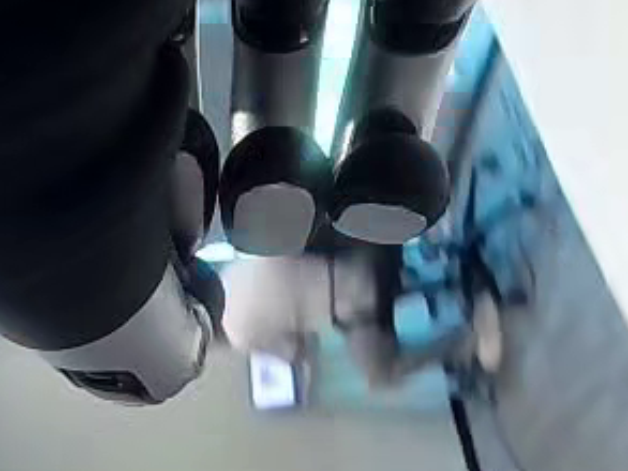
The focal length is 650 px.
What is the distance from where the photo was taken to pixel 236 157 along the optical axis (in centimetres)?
13.4

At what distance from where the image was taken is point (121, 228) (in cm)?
6.6

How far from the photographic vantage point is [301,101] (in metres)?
0.141

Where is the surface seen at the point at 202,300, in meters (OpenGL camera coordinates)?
(-0.019, -0.011, -0.111)

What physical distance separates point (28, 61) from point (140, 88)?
1.3cm

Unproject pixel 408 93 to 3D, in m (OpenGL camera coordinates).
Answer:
(0.018, 0.029, -0.144)

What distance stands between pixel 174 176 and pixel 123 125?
41 millimetres

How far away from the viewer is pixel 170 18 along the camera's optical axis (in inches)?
2.20

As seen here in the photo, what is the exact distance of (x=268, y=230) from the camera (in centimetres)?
13.5

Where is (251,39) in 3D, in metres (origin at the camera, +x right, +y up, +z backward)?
(-0.013, 0.037, -0.131)

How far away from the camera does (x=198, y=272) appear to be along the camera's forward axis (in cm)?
10.9

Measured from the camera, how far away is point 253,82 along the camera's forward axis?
13.6cm

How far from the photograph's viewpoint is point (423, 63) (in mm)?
139

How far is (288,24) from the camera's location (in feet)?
0.422
